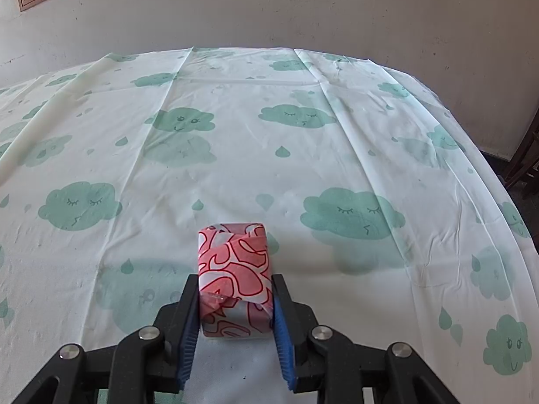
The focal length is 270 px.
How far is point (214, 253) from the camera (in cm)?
11.3
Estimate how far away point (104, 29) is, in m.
0.85
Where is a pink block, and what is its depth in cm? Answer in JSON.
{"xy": [234, 273], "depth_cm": 10.7}
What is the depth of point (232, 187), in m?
0.17
